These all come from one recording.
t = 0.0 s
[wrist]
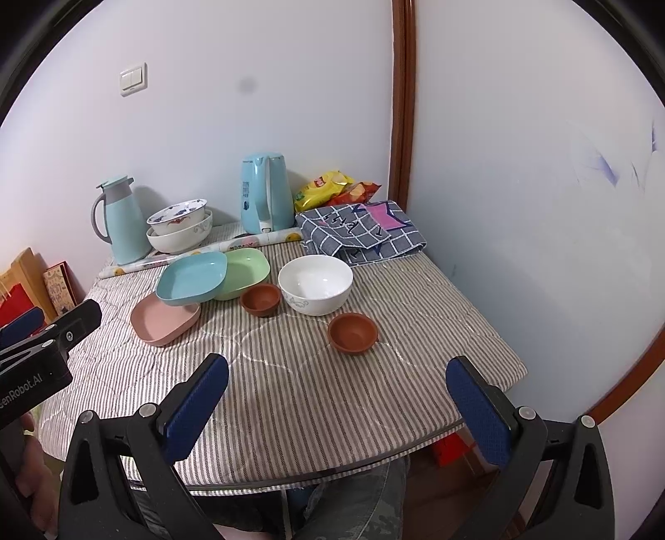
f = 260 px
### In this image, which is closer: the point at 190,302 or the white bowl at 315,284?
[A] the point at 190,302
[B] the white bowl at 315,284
[A]

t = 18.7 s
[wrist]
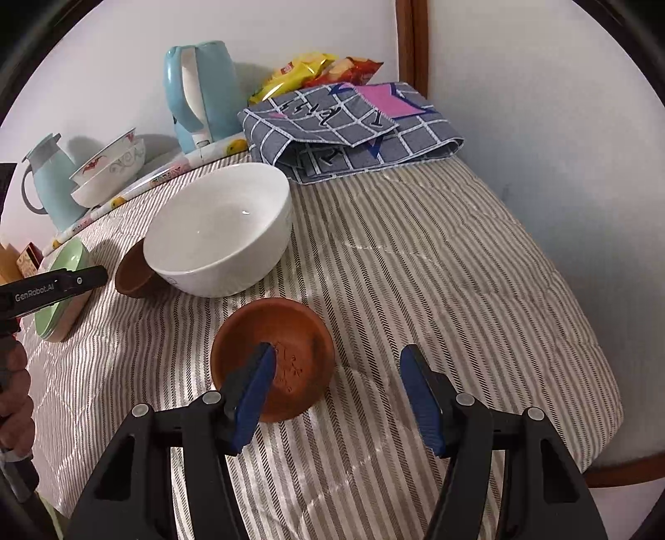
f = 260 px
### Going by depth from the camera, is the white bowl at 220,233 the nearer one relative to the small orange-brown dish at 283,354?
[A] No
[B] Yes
[A]

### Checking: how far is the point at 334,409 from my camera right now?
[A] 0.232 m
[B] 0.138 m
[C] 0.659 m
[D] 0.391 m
[B]

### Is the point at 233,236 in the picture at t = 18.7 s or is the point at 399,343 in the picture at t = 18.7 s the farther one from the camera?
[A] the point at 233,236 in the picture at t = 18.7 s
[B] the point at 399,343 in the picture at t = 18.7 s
[A]

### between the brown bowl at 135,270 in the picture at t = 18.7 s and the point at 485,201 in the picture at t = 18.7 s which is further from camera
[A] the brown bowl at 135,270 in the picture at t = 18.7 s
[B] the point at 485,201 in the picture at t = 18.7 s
[B]

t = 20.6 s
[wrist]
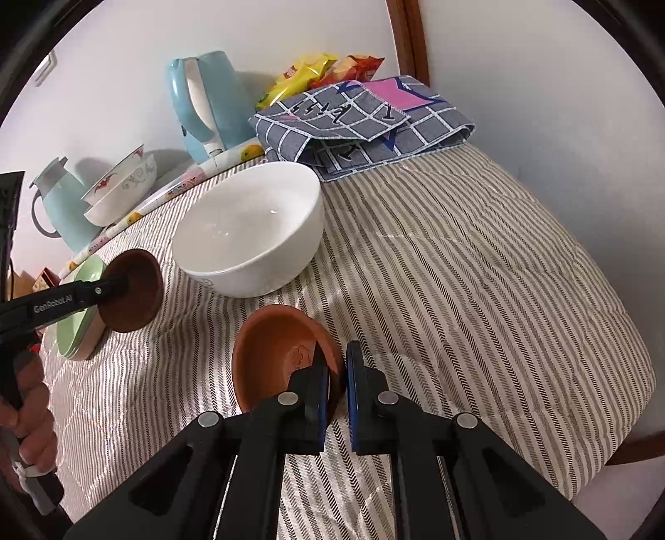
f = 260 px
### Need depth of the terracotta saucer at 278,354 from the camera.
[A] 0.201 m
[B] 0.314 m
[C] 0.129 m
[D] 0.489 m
[C]

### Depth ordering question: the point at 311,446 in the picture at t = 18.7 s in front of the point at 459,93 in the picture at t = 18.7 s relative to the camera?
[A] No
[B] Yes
[B]

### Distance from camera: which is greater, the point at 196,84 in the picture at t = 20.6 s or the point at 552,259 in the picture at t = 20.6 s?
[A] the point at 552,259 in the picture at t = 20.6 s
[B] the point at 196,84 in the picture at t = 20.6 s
[B]

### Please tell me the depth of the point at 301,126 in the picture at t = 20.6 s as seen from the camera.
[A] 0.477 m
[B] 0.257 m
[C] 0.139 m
[B]

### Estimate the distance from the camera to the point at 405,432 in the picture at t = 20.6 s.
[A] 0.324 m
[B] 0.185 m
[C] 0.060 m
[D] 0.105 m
[C]

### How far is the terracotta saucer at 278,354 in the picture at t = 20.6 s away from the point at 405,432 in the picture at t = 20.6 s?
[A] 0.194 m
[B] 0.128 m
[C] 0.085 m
[C]

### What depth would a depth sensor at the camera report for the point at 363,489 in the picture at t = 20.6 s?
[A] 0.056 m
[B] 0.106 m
[B]

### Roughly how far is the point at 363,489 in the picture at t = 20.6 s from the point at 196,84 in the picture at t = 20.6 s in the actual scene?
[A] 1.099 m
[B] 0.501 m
[B]

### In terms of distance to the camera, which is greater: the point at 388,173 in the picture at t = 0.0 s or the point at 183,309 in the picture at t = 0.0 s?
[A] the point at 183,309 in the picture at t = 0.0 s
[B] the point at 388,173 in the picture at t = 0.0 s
[B]

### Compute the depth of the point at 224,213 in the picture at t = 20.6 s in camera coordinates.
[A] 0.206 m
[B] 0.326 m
[A]

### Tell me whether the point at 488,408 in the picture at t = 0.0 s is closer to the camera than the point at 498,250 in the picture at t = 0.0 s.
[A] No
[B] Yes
[B]

